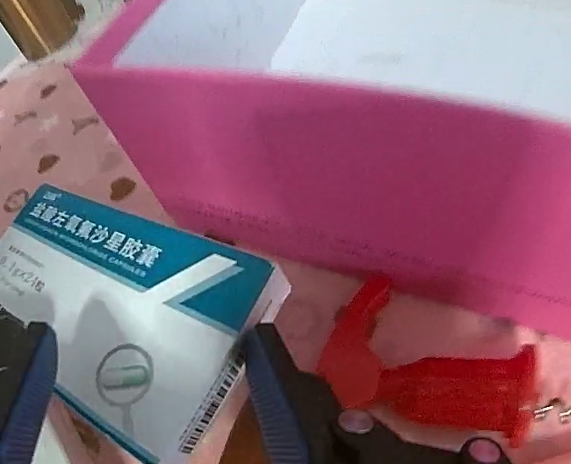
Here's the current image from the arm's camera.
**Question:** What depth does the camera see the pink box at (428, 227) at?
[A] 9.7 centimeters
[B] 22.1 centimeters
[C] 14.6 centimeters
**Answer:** [C] 14.6 centimeters

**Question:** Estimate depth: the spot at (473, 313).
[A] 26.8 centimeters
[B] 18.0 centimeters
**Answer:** [B] 18.0 centimeters

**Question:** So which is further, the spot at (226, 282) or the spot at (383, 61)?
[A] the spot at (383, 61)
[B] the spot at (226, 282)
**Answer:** [A] the spot at (383, 61)

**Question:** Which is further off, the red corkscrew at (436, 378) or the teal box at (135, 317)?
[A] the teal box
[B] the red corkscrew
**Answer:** [B] the red corkscrew

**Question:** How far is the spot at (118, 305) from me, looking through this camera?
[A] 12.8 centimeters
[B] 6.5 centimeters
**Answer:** [A] 12.8 centimeters

